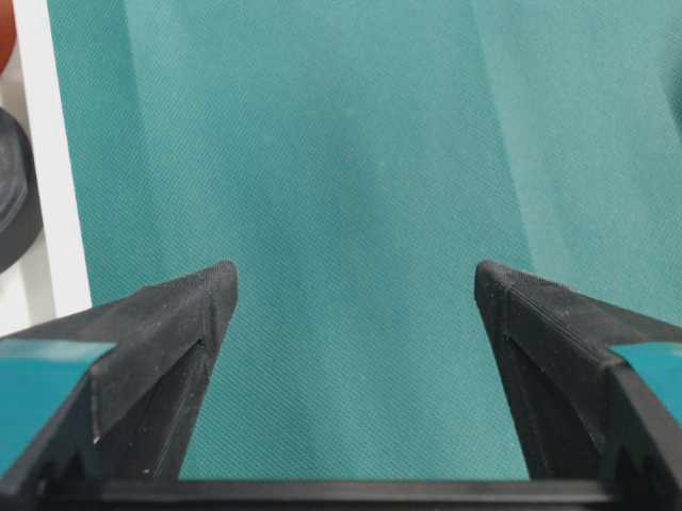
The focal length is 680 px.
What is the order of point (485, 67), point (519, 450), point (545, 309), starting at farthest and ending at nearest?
point (485, 67), point (519, 450), point (545, 309)

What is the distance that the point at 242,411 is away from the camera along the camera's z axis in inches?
9.26

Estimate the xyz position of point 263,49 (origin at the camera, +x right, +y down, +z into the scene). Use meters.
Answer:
(-0.025, -0.076, 0.257)

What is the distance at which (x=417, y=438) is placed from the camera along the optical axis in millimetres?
229

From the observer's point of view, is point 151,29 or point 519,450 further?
point 151,29

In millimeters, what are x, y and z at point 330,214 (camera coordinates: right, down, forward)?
(0, -13, 244)

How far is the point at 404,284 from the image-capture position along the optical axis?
0.238 metres

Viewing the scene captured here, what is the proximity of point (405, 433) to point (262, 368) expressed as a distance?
5.4 centimetres

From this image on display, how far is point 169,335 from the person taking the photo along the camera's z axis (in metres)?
0.124

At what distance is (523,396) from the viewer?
134mm

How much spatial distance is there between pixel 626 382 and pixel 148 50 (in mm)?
223

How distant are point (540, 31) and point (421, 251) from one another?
0.305 feet

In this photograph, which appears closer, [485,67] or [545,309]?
[545,309]

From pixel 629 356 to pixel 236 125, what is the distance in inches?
7.28

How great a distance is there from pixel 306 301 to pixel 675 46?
6.35 inches

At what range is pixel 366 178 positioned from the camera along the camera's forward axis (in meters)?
0.245

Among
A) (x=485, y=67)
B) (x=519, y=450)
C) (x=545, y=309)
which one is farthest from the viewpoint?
(x=485, y=67)

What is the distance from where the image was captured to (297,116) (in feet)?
0.825

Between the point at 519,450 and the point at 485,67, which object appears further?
the point at 485,67

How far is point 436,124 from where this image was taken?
24.6cm

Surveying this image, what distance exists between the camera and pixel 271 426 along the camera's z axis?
0.234m

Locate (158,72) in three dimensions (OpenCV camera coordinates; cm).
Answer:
(-6.6, -6.8, 25.9)
